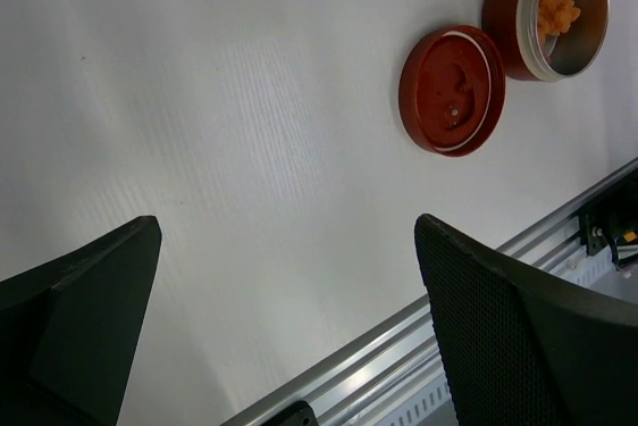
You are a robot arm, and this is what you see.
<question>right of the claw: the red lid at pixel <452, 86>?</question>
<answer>Yes</answer>
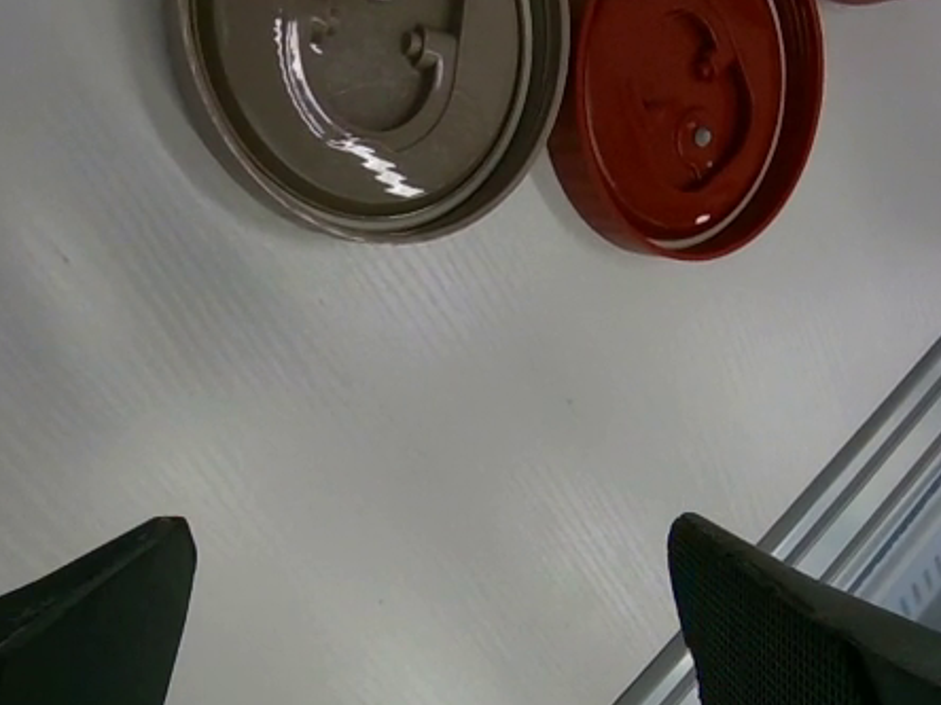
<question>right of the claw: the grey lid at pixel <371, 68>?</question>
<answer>No</answer>
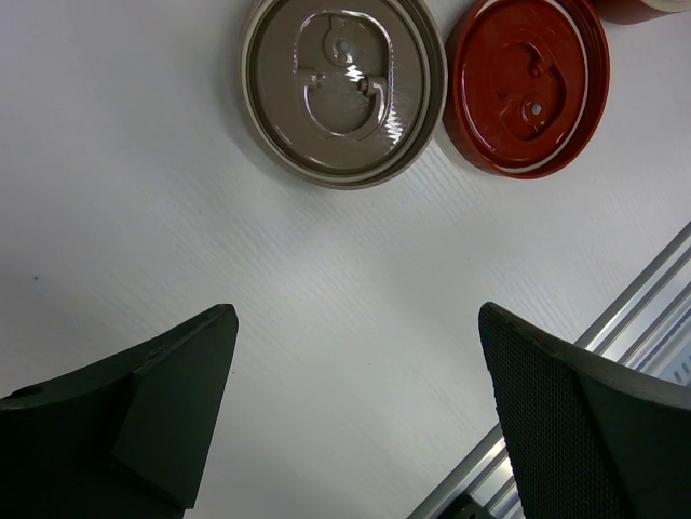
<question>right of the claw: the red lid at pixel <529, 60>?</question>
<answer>Yes</answer>
